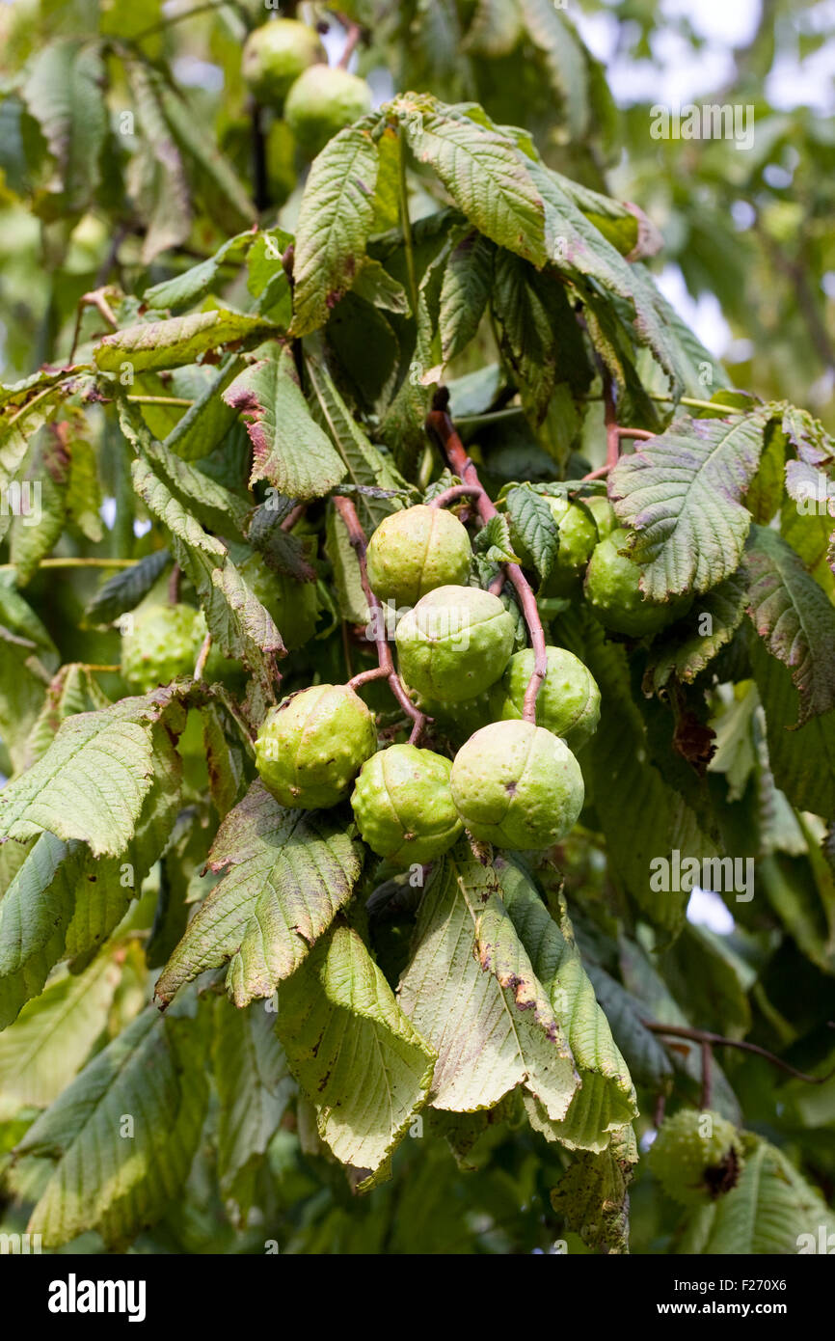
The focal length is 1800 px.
Checking: how far is the fruit stem at x=485, y=515 from my camera right now? In inches, please.
26.6 inches
Verify: the spot at x=548, y=346 has smaller depth from the camera than the green seed pod at x=518, y=786.
Nope
Of the spot at x=459, y=160 and the spot at x=441, y=965, which has the smaller depth?
The spot at x=441, y=965
What's the camera depth reading for the spot at x=398, y=902? In inches, please.
27.6 inches
I'm wondering how far the fruit stem at x=485, y=515 is from the green seed pod at x=518, y=786. In inches, please.
5.2 inches
How far do you reckon the spot at x=398, y=902 is from the spot at x=548, y=346? In inches, please.
9.7 inches
